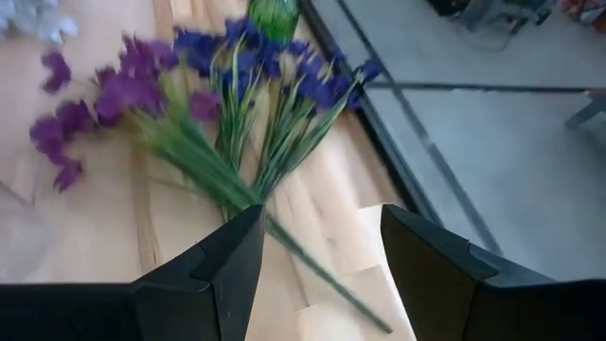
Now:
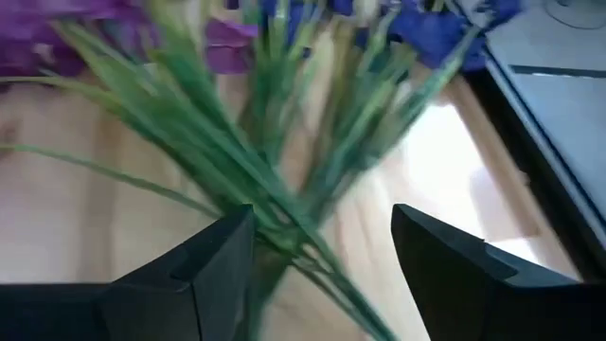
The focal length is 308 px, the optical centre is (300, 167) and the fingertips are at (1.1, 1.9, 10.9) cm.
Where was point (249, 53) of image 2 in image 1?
[218, 108]
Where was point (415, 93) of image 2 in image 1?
[318, 125]
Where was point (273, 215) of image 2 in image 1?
[240, 197]
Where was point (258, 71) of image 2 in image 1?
[223, 119]
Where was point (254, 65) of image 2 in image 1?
[221, 115]
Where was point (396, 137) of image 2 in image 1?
[309, 151]
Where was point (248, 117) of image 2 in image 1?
[219, 144]
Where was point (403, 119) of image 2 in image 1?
[313, 140]
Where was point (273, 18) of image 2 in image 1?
[230, 85]
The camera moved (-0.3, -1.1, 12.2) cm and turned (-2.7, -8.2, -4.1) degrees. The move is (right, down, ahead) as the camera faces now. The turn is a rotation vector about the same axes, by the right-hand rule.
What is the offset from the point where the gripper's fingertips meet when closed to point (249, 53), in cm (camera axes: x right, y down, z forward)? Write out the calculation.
Same point in image 1: (218, 108)
Lens distortion: small
With the camera's turn undone = (218, 108) rotated by (2.7, 8.2, 4.1) degrees = (268, 90)
Shift in y = 90 - 53 = 37 px
Pixels from centre = 90 - 167 = -77 px
Depth = (focal length * move down - pixels from centre * move ahead) / shift = (308 * (-1.1) - (-77) * 12.2) / 37 = (-338.8 - (-939.4)) / 37 = 600.6 / 37 = 16.2 cm
Right of the camera = (x - centre x) * depth / focal length = (249 - 300) * 16.2 / 308 = -2.7 cm
Down from the camera = (y - centre y) * depth / focal length = (53 - 167) * 16.2 / 308 = -6.0 cm
Offset = (right, down, depth) - fingertips = (-2.7, -6.0, 16.2) - (1.1, 1.9, 10.9) = (-3.8, -7.9, 5.3) cm
Between the fingers? no
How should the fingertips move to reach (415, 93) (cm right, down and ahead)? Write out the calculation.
Same point in image 1: (318, 125)
Lens distortion: small
With the camera's turn undone = (318, 125) rotated by (2.7, 8.2, 4.1) degrees = (367, 112)
Shift in x = 367 - 415 = -48 px
Pixels from centre = 367 - 300 = 67 px
Depth = (focal length * move right - pixels from centre * move ahead) / shift = (308 * (-0.3) - 67 * 12.2) / (-48) = (-92.4 - 817.4) / (-48) = -909.8 / (-48) = 19.0 cm
Right of the camera = (x - centre x) * depth / focal length = (415 - 300) * 19.0 / 308 = 7.1 cm
Down from the camera = (y - centre y) * depth / focal length = (93 - 167) * 19.0 / 308 = -4.6 cm
Offset = (right, down, depth) - fingertips = (7.1, -4.6, 19.0) - (1.1, 1.9, 10.9) = (6.0, -6.5, 8.1) cm
Between the fingers? no
